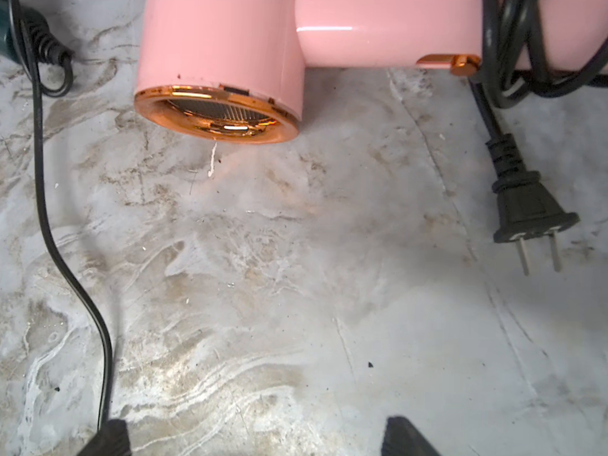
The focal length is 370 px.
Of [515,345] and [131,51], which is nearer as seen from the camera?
[515,345]

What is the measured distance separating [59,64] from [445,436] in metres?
0.294

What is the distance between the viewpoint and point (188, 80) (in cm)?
13.2

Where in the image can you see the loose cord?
(41,184)

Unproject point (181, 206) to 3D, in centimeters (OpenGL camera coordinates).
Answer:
(-7.2, 1.2, -21.0)

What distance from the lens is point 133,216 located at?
21.5 centimetres

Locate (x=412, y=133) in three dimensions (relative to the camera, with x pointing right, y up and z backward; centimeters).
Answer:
(5.2, 4.4, -19.2)

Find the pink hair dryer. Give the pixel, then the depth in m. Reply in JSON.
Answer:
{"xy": [222, 10], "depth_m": 0.134}

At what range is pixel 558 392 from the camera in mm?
180

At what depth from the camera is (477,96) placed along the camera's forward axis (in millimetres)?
187

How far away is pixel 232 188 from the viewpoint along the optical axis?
0.675 ft

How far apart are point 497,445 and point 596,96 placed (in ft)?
0.495

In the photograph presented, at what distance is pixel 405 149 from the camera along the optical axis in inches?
7.58

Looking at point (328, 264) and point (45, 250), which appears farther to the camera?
point (45, 250)

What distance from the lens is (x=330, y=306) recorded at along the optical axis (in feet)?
0.642

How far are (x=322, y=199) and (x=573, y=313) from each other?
4.70 inches

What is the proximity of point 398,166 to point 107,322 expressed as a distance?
0.187m

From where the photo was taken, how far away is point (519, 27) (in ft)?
0.444

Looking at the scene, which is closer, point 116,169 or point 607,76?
point 607,76
